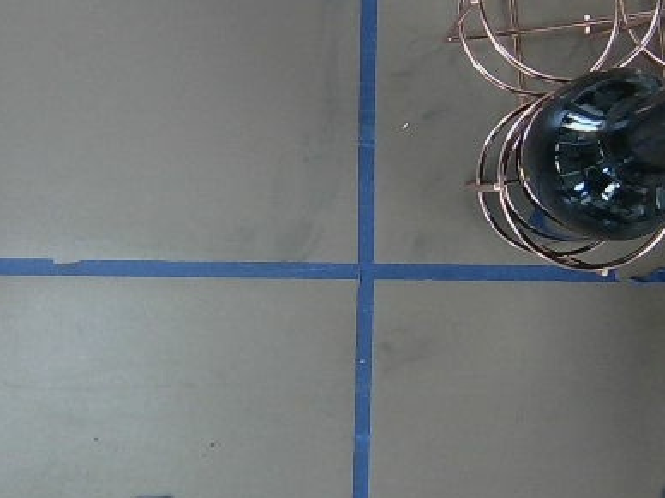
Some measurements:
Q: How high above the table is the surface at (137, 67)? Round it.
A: 0 cm
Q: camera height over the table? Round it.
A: 48 cm
